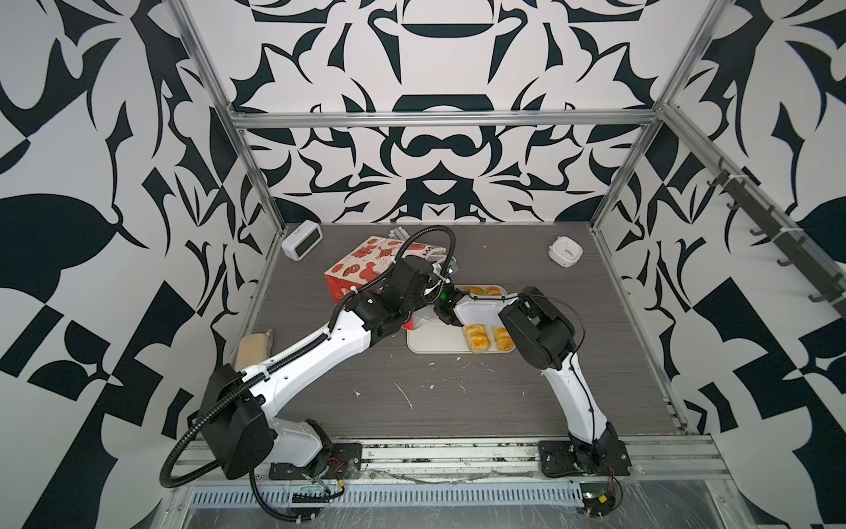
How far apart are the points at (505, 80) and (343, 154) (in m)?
0.52
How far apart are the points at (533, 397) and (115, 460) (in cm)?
86.9
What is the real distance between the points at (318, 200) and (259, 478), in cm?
83.1
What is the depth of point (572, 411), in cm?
63.7
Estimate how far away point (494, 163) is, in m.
1.09
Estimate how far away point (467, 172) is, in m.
1.11
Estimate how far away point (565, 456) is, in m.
0.75
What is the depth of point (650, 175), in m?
1.00
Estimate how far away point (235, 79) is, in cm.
89.3
